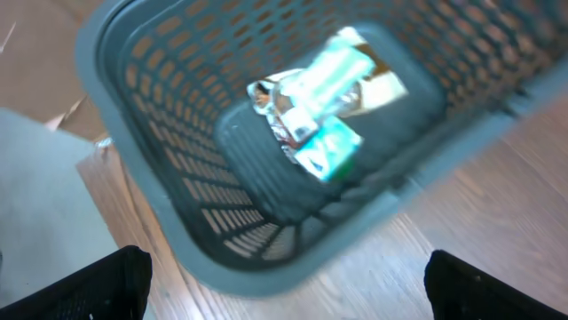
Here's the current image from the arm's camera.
> Determine the axial distance between the fingertips and the teal carton at pixel (324, 155). Report lengths in m.
0.253 metres.
> Sideways, where's the teal carton at pixel (324, 155) compared to the fingertips? Report lengths in m.
0.049 metres to the right.
